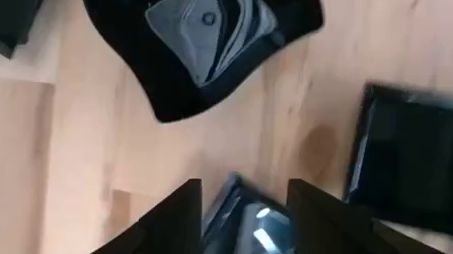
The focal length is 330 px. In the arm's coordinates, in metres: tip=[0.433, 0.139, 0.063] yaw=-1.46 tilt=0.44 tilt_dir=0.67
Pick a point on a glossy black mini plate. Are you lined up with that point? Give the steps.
Glossy black mini plate: pixel (433, 136)
Spot straight below the gripper: (268, 171)
Error right in the image ≈ 0.078 m
Error up in the image ≈ 0.019 m
Image right, in the arm's axes = (cos(yaw), sin(yaw)) = (cos(-1.46), sin(-1.46)) = (0.111, -0.994)
Image up, in the arm's axes = (-sin(yaw), cos(yaw)) = (0.994, 0.111)
Move = error right × image right + error up × image up = 0.078 × (0.111, -0.994) + 0.019 × (0.994, 0.111) = (0.028, -0.075) m
Goal = tip + move = (0.433, 0.139) + (0.028, -0.075) = (0.461, 0.064) m
Distance to move = √(0.028² + (-0.075)²) = 0.080 m
Lined up (within 0.02 m)? 0.080 ≥ 0.02, so no
